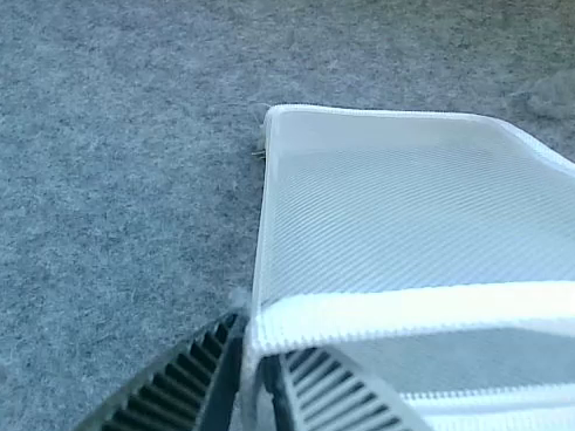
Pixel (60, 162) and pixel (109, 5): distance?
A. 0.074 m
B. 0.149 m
B. 0.149 m
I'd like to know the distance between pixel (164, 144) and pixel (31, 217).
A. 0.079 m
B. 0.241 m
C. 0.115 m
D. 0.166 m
A. 0.079 m
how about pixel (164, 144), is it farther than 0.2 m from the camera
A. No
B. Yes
B. Yes
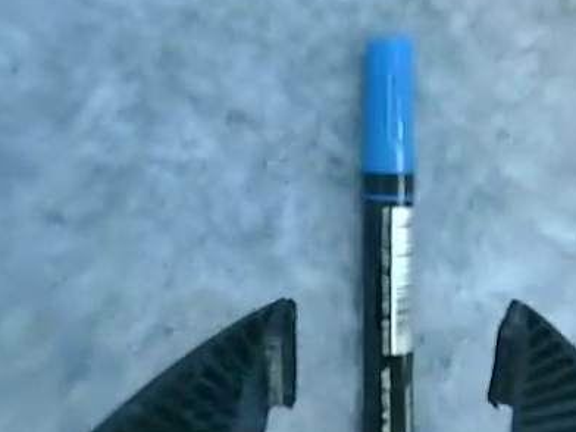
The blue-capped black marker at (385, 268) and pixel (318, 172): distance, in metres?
0.023 m
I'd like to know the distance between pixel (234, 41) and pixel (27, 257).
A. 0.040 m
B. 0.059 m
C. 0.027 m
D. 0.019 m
B. 0.059 m
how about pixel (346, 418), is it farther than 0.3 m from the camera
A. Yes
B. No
B. No
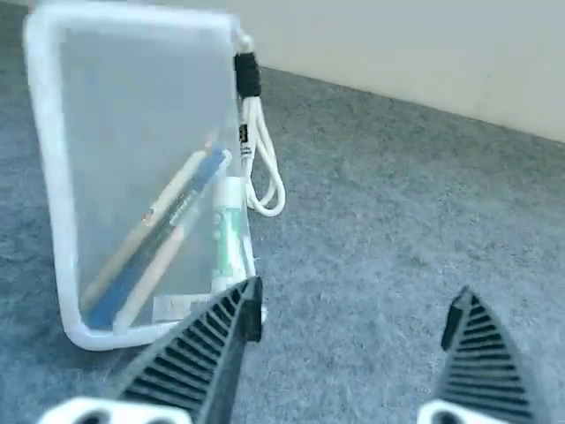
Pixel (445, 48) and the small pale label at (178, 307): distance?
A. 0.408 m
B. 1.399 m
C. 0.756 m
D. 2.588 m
A. 0.408 m
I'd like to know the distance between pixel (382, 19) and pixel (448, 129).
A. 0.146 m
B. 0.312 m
A. 0.146 m
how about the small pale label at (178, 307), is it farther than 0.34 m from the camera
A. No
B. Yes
A. No
